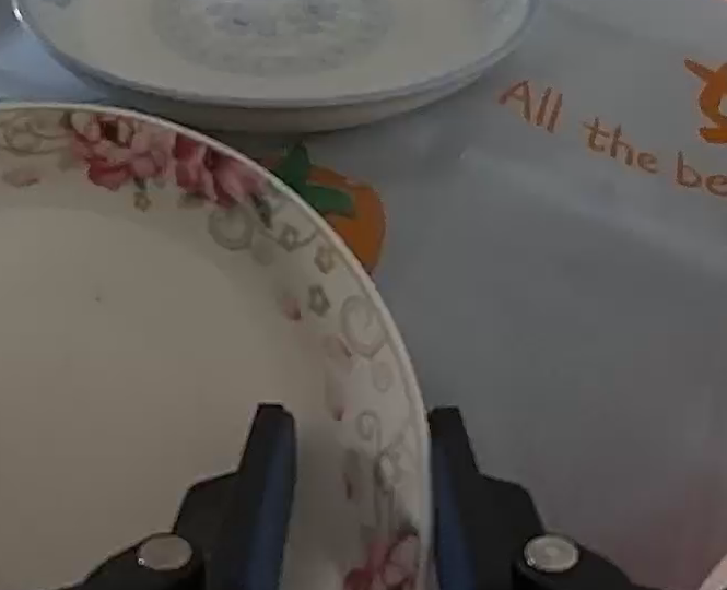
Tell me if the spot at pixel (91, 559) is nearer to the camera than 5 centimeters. no
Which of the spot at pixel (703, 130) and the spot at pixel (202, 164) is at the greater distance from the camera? the spot at pixel (703, 130)
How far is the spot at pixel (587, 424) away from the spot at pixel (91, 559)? 11.1 centimeters
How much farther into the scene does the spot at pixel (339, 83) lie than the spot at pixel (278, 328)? 5.7 centimeters
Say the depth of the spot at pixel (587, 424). 14.7 centimeters
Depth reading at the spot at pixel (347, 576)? 11.0 centimeters
